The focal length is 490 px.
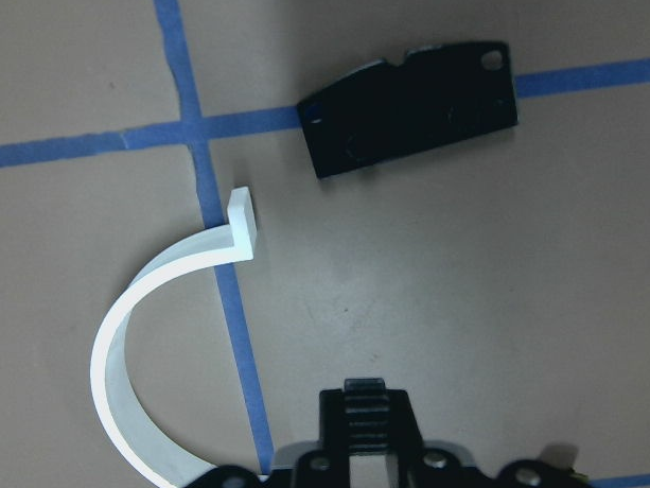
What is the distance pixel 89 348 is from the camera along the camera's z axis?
0.256m

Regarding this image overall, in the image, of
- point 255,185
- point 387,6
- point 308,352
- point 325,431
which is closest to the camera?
point 325,431

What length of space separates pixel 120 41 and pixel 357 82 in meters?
0.100

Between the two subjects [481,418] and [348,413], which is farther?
[481,418]

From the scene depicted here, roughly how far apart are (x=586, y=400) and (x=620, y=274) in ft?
0.253

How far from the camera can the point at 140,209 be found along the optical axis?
0.230 m

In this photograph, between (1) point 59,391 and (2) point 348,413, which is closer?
(2) point 348,413

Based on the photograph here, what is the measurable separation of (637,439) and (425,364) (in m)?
0.138

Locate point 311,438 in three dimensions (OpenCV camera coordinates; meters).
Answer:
(-0.008, 0.111, 0.280)

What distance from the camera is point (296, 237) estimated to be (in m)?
0.235

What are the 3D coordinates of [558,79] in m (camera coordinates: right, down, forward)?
(0.100, -0.071, 0.211)

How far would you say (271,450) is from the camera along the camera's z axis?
11.11 inches

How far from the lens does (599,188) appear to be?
0.229 m

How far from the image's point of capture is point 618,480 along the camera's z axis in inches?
11.60

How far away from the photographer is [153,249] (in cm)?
23.7

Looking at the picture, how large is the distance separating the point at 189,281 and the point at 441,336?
0.132 metres

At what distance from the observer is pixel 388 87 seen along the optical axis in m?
0.201

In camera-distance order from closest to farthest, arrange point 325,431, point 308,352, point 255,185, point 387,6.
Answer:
point 325,431, point 387,6, point 255,185, point 308,352

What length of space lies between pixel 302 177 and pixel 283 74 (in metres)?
0.045

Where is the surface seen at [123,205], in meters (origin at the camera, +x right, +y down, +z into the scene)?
(-0.094, -0.018, 0.229)

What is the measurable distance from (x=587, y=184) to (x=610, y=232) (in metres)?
0.029

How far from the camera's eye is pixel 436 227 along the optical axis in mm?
235

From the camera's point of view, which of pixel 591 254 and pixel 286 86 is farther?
pixel 591 254
